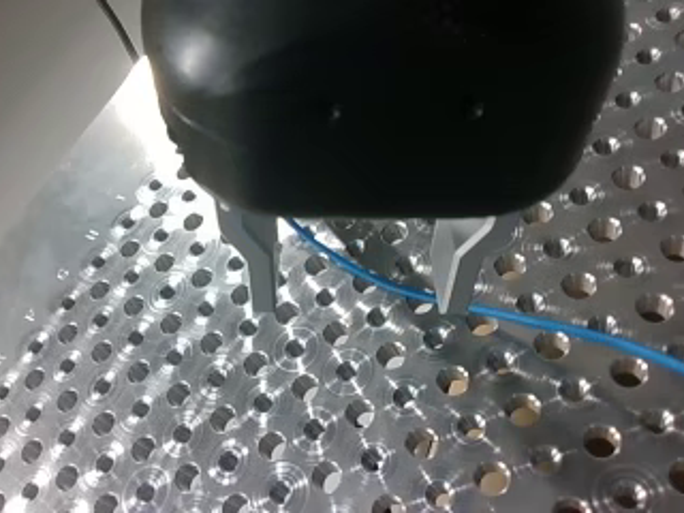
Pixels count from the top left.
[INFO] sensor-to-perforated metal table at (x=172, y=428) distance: 20.5 cm
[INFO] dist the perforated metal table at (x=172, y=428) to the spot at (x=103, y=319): 5.8 cm
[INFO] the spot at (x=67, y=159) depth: 29.9 cm
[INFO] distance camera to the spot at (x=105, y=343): 23.3 cm
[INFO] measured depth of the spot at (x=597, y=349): 17.7 cm
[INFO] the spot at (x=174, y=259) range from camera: 24.4 cm
